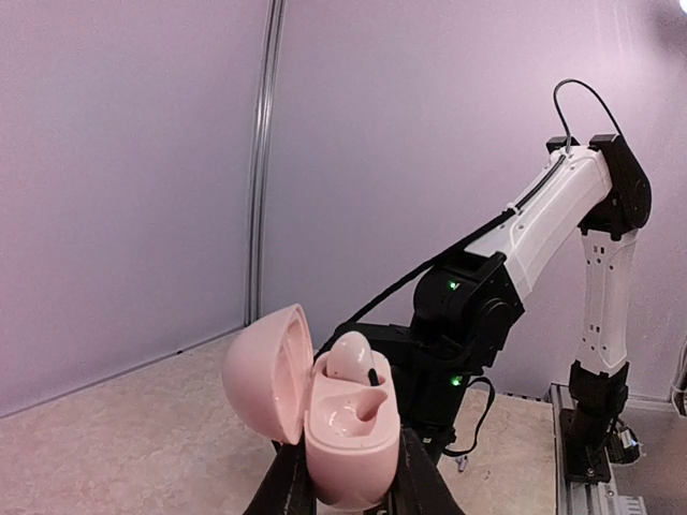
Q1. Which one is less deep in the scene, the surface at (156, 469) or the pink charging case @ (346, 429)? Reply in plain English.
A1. Going with the pink charging case @ (346, 429).

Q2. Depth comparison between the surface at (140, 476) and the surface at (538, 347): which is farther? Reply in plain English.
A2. My answer is the surface at (538, 347).

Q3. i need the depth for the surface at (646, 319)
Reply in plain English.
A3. Around 0.573 m.

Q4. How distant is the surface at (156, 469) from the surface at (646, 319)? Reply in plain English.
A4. Roughly 0.859 m.

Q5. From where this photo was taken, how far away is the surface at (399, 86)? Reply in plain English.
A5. About 0.744 m from the camera.

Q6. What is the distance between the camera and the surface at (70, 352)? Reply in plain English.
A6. The camera is 0.522 m from the surface at (70, 352).

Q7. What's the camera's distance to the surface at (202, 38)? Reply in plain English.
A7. Estimated at 0.668 m.

